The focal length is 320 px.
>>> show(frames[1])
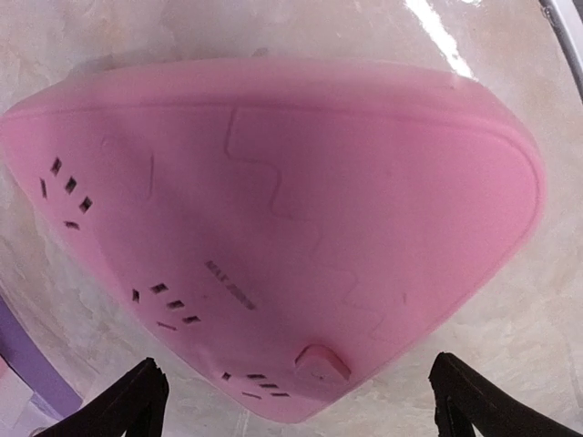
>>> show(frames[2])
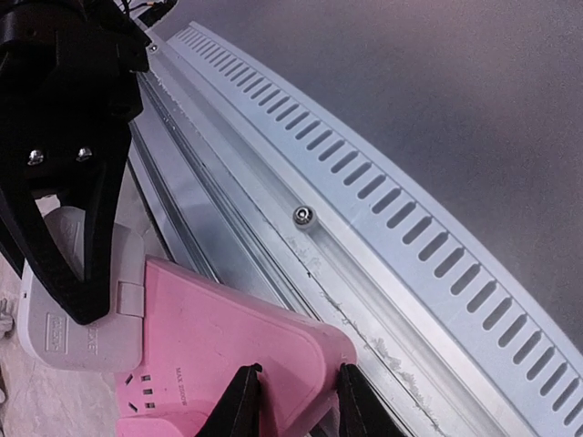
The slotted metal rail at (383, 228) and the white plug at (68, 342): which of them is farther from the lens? It's the slotted metal rail.
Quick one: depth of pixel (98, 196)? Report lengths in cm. I'd estimate 10.9 cm.
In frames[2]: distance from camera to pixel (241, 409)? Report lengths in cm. About 6.9 cm.
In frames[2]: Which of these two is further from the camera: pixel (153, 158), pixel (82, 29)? Farther: pixel (153, 158)
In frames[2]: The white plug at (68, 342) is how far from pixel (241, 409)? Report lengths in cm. About 7.9 cm.
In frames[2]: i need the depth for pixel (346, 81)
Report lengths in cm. About 19.3 cm.
